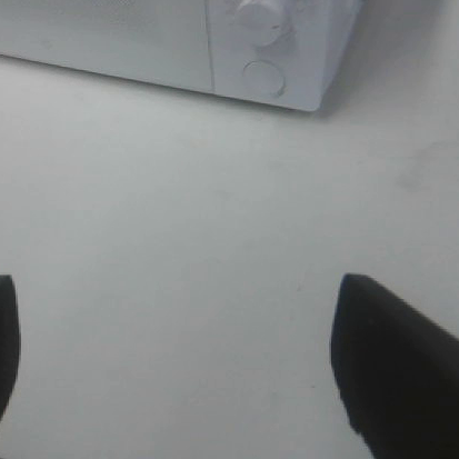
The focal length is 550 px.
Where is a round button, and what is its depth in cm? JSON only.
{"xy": [265, 80], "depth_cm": 45.8}
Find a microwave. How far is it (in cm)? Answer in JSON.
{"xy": [235, 11], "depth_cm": 41.9}
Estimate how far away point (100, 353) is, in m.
0.371
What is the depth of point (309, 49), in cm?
41.8
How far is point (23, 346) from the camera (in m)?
0.382
